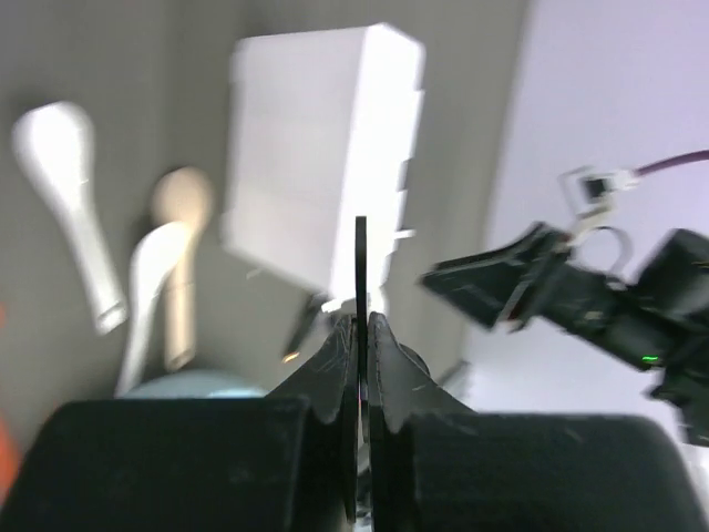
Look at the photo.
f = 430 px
> Tell me the distance from the camera to the white divided caddy. Measure in mm.
The camera is 235 mm from the white divided caddy.
> How much is the width of the white divided caddy? Measure in mm.
119 mm, roughly.
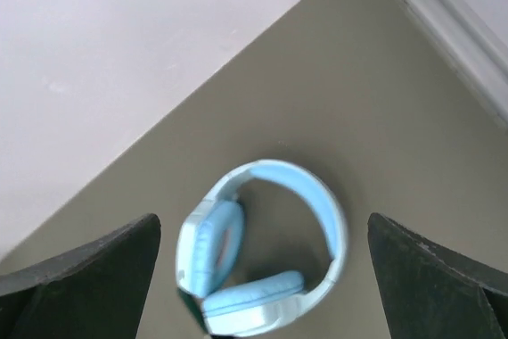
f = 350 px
> Tell me the distance from the camera to the light-blue headphones. Measure in mm.
The camera is 351 mm from the light-blue headphones.
> How much is the width of the light-blue headphones? Measure in mm.
196 mm, roughly.
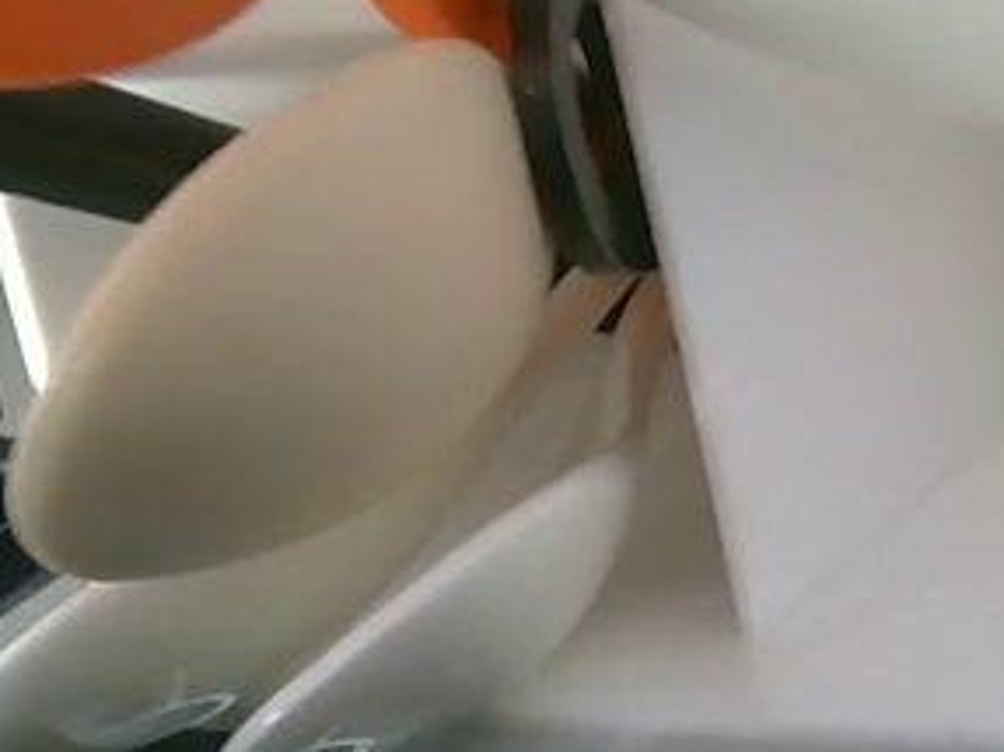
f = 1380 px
> Tell me the distance from the camera to the white spoon at pixel 323,306. Measure in mm.
The camera is 74 mm from the white spoon at pixel 323,306.
